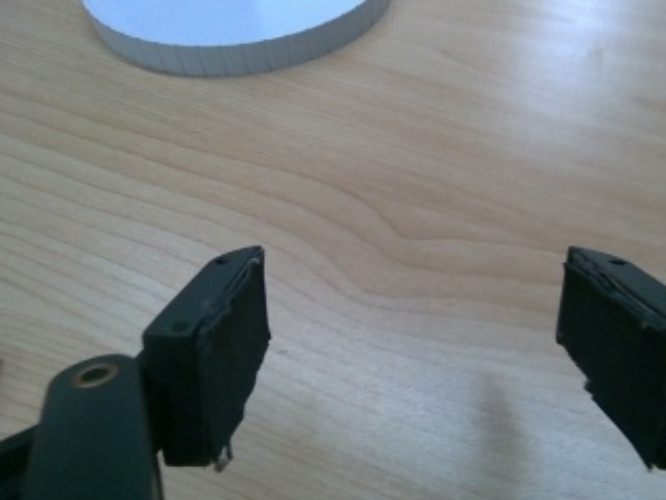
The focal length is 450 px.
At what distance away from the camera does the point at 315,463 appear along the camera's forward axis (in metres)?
0.121

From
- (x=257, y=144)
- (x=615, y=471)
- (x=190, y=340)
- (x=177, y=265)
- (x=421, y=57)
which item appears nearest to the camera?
(x=190, y=340)

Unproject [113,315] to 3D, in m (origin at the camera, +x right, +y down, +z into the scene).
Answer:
(-0.070, 0.021, 0.152)

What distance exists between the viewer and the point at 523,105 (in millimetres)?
191

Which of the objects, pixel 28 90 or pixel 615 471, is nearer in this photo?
pixel 615 471

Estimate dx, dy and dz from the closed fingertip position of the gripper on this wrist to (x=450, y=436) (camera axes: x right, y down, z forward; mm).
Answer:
(13, 43, 11)

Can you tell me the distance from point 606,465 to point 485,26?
206mm

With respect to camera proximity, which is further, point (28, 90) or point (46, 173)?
point (28, 90)

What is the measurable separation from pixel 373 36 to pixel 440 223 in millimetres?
119

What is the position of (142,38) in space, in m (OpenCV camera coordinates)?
(-0.086, -0.096, 0.213)

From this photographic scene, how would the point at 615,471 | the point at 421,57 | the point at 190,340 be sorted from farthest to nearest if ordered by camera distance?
the point at 421,57
the point at 615,471
the point at 190,340

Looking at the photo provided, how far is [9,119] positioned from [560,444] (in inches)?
9.84

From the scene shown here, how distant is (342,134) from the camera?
18.9cm

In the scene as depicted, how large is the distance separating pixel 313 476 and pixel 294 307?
0.165 feet

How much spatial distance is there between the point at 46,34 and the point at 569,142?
0.263 meters

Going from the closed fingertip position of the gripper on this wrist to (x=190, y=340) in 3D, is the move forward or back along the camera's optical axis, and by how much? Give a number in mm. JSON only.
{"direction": "back", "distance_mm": 45}

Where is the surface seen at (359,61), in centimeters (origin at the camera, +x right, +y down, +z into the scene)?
(1.3, -9.0, 21.5)

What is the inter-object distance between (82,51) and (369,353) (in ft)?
0.701

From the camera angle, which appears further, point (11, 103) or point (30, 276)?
point (11, 103)

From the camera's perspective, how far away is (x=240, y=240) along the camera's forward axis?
0.164 m

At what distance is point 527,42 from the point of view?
0.705ft

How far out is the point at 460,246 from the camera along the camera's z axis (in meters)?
0.154

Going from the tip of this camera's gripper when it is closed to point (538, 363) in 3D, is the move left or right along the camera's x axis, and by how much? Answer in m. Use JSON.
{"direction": "right", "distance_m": 0.042}

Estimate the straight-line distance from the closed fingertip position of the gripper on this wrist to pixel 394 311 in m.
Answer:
0.034

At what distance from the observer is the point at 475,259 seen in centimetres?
15.1

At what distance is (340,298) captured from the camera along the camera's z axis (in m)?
0.148

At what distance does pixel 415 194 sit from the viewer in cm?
16.8
